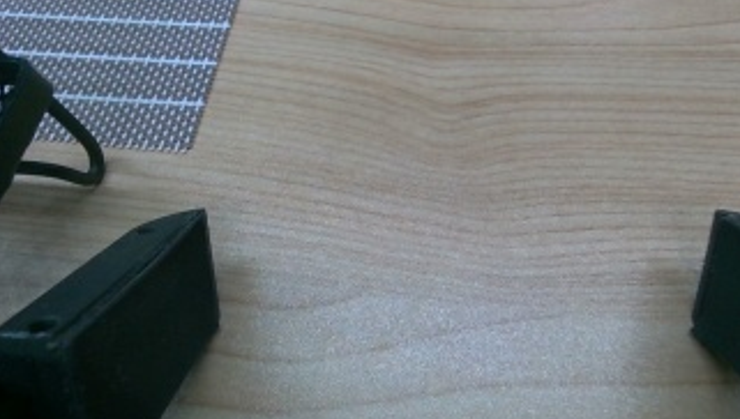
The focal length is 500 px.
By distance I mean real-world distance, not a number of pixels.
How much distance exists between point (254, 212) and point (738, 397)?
100 mm

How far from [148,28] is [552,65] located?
105mm

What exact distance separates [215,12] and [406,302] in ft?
0.306

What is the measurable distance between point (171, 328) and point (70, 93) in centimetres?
8.4

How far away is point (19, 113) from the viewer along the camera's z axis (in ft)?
0.275

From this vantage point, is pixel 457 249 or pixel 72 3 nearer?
pixel 457 249

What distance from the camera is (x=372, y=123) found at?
0.117m

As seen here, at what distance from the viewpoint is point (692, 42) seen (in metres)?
0.121

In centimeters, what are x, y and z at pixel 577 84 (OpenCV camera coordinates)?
(5.1, -3.1, 11.8)

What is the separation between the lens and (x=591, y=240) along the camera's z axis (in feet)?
0.332

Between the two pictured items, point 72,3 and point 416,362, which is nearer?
point 416,362

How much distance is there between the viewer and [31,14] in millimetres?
139

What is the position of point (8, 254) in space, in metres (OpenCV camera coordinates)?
(-0.075, 0.009, 0.111)

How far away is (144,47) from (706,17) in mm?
147

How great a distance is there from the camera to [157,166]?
117mm

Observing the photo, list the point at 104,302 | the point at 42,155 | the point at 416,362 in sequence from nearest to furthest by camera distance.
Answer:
the point at 104,302 → the point at 416,362 → the point at 42,155

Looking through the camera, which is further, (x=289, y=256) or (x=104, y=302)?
(x=289, y=256)

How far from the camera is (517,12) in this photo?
129 millimetres

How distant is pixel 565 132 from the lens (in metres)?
0.112

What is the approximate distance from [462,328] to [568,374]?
0.069ft

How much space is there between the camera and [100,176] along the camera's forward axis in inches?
4.55

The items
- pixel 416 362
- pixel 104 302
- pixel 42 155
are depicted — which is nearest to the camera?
pixel 104 302

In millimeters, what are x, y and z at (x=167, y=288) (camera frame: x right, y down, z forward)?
(-28, 11, 72)
